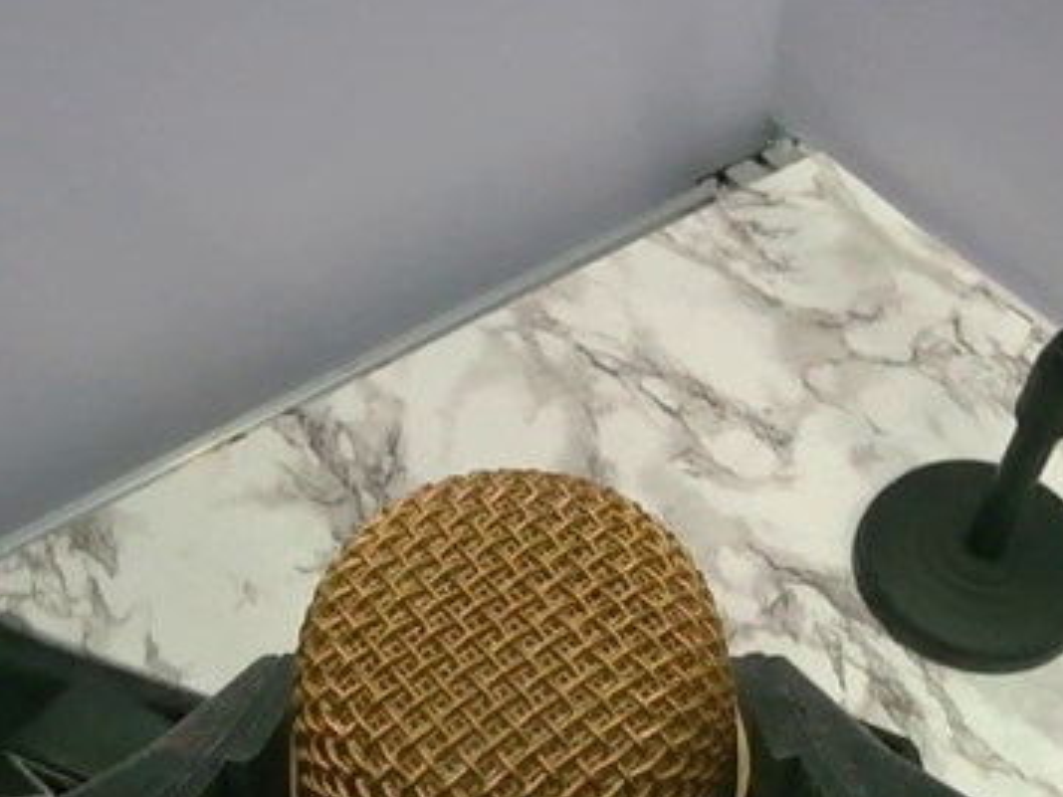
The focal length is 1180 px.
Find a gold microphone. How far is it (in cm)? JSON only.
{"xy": [521, 759], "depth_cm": 9.9}
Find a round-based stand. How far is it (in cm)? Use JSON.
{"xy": [977, 613], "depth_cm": 51.6}
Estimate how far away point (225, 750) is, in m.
0.108
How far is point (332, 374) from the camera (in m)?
0.643
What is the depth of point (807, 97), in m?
0.716
